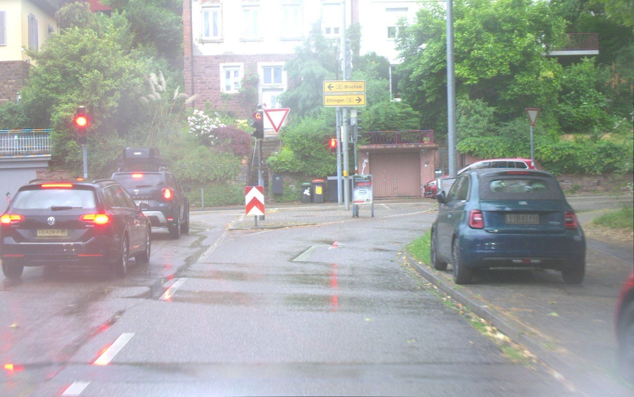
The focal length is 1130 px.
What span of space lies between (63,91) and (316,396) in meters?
45.5

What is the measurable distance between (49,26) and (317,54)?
53.8 ft

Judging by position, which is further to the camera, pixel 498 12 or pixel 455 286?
pixel 498 12

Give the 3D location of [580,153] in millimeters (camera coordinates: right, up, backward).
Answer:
(11874, 1805, -50635)

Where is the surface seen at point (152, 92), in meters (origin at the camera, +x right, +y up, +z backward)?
(-7.81, 4.84, -54.35)

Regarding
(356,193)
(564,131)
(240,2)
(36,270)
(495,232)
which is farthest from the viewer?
(240,2)

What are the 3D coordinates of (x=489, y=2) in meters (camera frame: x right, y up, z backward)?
(8.52, 9.29, -55.14)

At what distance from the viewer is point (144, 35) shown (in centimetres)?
6450

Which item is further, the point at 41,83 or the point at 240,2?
the point at 240,2

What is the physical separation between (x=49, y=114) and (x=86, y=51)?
6.04 meters

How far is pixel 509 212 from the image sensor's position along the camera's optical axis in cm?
1444

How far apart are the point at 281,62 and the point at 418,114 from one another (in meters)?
9.41

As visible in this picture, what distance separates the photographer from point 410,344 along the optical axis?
33.1ft

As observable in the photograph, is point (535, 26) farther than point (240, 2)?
No

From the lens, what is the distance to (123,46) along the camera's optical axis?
53106 mm

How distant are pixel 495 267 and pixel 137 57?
135 feet

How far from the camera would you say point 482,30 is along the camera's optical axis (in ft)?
171

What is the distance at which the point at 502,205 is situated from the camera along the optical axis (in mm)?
14510

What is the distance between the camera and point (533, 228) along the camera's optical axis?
47.0ft

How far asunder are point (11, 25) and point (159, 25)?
9.03 meters

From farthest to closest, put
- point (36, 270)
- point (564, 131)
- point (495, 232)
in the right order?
point (564, 131) > point (36, 270) > point (495, 232)

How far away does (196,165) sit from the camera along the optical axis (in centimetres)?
5134

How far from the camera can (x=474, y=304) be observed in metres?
13.2
